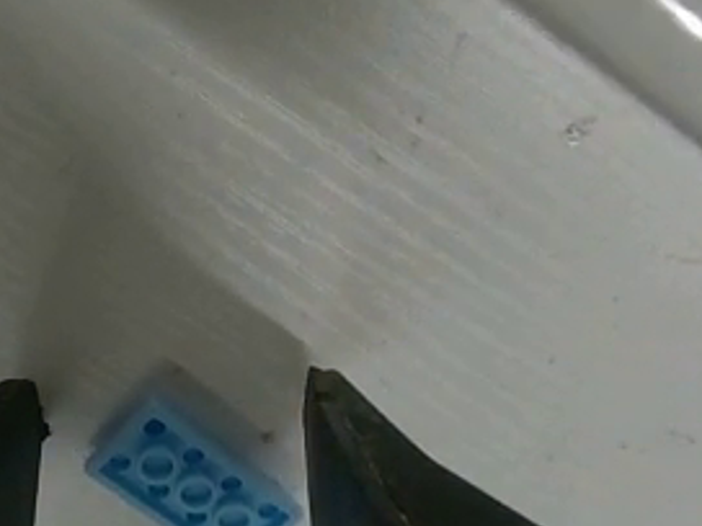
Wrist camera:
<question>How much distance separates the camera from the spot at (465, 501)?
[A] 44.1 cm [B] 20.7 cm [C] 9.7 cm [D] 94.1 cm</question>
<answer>C</answer>
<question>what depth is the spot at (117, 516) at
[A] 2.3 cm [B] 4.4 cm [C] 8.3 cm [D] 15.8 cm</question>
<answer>D</answer>
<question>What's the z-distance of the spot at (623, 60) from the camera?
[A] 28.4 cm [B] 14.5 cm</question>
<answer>B</answer>
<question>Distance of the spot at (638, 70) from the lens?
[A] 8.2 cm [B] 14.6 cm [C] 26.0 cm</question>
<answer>B</answer>
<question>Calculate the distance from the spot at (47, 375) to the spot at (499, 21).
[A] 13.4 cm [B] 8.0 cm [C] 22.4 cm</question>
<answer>B</answer>
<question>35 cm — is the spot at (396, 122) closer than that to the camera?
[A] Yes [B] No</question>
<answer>A</answer>
